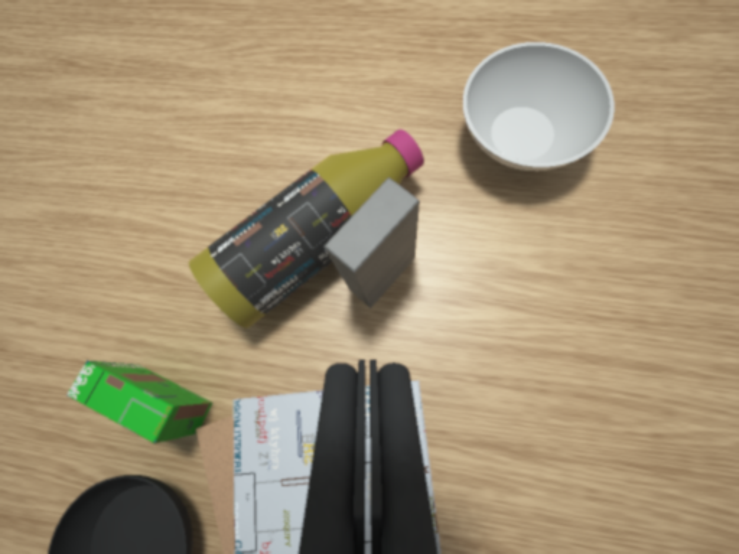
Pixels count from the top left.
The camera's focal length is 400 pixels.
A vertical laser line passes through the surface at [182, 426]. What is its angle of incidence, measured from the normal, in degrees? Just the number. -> 90
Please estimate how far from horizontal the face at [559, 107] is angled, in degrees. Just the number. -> 47
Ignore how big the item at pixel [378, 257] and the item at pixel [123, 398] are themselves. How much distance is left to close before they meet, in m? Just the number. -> 0.120
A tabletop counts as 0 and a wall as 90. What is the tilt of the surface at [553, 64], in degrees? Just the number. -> 63
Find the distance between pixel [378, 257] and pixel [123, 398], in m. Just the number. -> 0.168
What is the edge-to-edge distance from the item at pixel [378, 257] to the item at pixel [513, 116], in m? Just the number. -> 0.078
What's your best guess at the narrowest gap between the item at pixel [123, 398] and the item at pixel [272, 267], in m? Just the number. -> 0.055
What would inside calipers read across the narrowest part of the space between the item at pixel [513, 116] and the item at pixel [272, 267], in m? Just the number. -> 0.036
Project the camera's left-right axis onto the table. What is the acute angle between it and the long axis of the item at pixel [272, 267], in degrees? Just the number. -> 39
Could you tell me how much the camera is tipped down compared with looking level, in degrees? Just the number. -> 74
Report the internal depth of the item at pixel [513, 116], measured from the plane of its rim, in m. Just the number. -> 0.035
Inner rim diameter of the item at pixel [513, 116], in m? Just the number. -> 0.093
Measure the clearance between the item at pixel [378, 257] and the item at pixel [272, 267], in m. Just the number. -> 0.009
